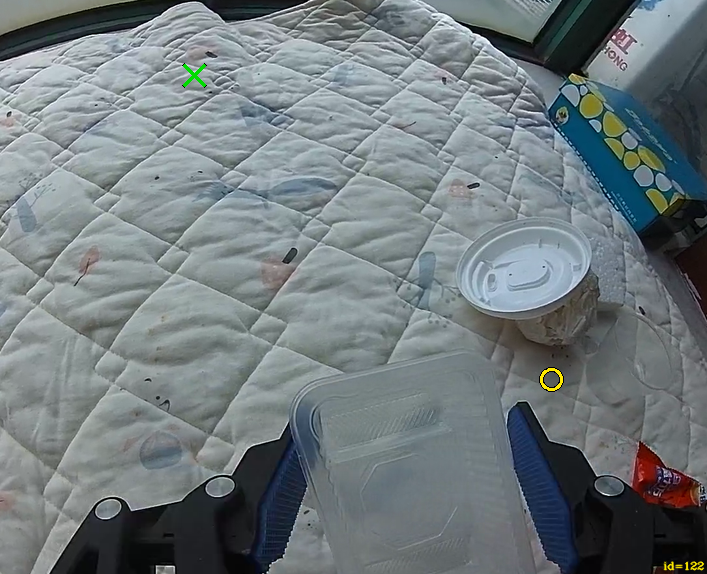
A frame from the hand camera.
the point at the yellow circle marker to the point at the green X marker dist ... 16.0 inches
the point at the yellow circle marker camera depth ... 10.2 inches
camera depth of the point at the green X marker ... 12.7 inches
